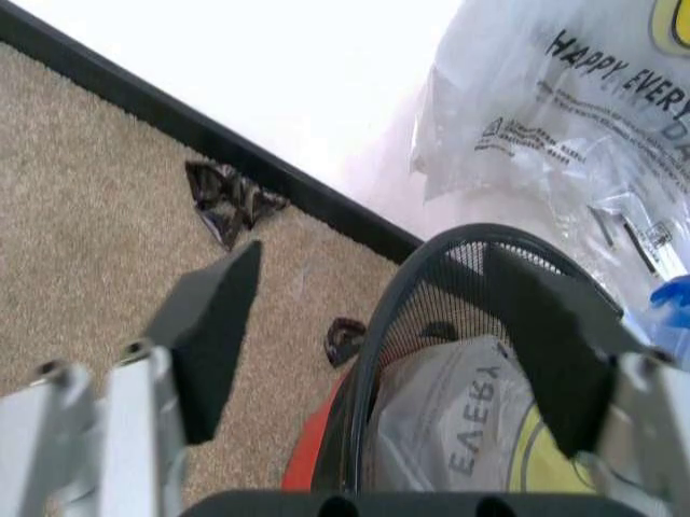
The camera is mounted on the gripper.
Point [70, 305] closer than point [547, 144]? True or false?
False
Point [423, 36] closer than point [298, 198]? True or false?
True
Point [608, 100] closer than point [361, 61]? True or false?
True
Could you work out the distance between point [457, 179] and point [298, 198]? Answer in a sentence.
That's roughly 234 mm.
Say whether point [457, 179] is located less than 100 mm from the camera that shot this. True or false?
False
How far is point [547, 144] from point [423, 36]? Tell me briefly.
128 mm or so.
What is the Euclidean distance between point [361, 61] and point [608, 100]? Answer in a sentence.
I'd say 206 mm.
